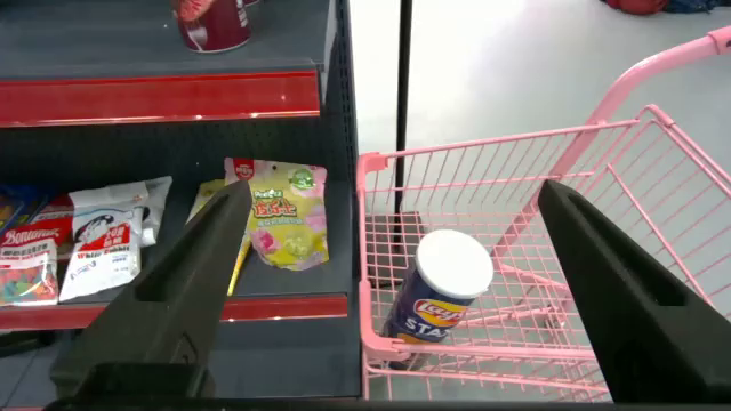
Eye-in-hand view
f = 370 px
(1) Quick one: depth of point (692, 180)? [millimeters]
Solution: 1504 mm
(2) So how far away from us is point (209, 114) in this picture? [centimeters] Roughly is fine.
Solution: 35 cm
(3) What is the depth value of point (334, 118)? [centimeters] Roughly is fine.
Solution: 73 cm
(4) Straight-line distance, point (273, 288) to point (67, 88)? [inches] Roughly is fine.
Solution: 17 in
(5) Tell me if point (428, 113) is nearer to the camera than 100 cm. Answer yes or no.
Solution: No
